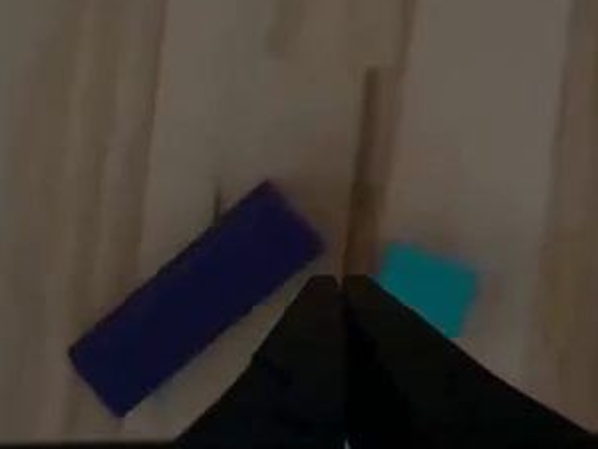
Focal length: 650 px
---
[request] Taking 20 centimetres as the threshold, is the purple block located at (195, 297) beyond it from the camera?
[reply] No
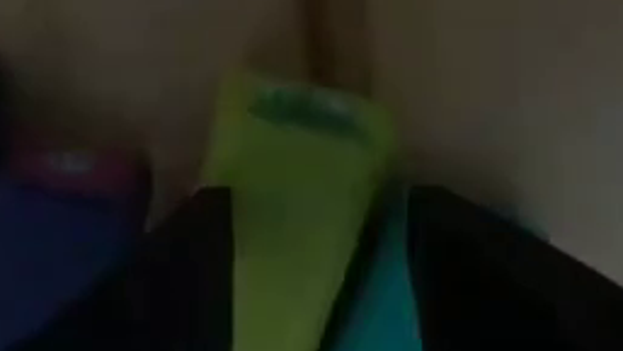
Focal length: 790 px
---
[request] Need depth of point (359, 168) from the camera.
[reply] 10.7 centimetres
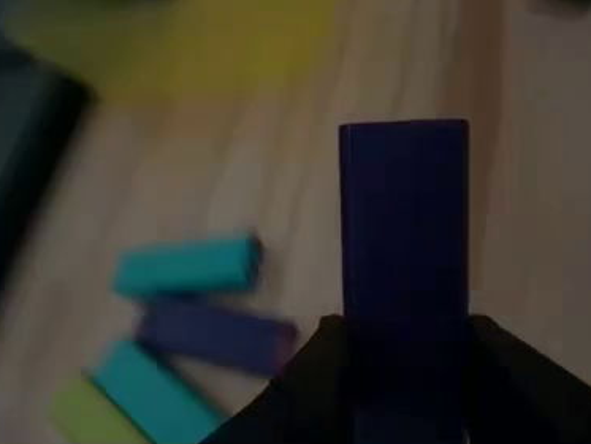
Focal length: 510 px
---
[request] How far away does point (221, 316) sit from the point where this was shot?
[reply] 22.3 centimetres
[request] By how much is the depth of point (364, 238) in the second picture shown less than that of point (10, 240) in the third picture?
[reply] 21.4 centimetres
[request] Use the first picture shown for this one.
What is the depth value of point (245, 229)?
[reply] 17.1 centimetres
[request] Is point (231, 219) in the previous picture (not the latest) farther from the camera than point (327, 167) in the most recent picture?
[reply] No
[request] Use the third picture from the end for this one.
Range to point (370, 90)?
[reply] 17.8 centimetres
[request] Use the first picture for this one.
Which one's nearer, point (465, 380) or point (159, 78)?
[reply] Point (465, 380)
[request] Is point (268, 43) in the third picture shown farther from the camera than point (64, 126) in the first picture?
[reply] Yes
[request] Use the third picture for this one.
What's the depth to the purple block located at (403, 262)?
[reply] 9.4 centimetres
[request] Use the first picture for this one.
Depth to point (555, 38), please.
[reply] 17.3 centimetres
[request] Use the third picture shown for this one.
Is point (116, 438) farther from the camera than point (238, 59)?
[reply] No
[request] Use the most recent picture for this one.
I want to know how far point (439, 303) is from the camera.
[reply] 9.2 centimetres
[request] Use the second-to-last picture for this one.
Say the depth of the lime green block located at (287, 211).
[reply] 10.9 centimetres
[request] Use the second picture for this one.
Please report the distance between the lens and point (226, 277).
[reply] 9.6 centimetres
